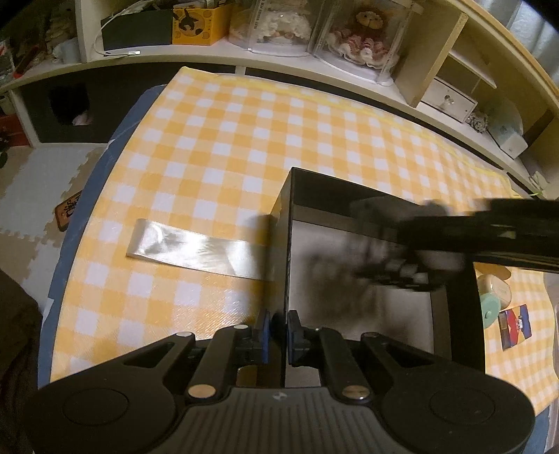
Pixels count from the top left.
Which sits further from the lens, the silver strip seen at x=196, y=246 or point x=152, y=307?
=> The silver strip seen at x=196, y=246.
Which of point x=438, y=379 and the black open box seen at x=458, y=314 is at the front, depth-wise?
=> Point x=438, y=379.
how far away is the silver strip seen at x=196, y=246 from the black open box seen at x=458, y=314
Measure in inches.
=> 10.1 inches.
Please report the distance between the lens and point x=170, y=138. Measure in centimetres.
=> 24.2 centimetres.
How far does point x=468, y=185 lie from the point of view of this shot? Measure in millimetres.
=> 356 millimetres.
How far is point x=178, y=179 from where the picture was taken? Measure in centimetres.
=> 22.8 centimetres.
